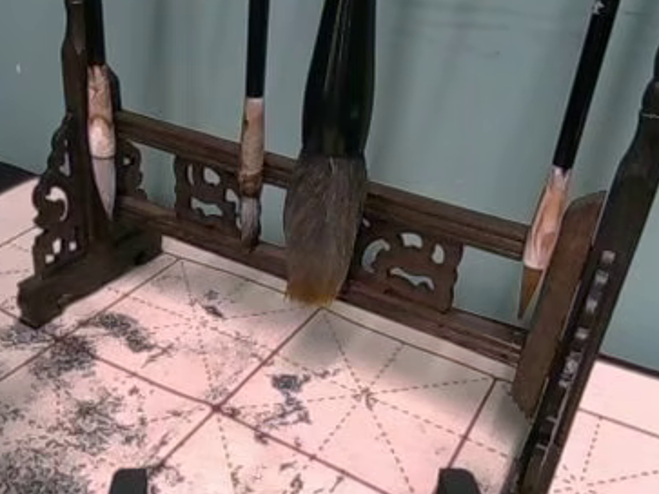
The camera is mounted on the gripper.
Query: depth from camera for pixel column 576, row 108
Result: 9.1 in.
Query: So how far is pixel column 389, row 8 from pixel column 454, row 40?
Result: 1.5 in.
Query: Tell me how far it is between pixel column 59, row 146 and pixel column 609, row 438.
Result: 11.5 in.
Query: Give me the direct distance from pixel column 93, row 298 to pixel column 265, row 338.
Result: 4.0 in.
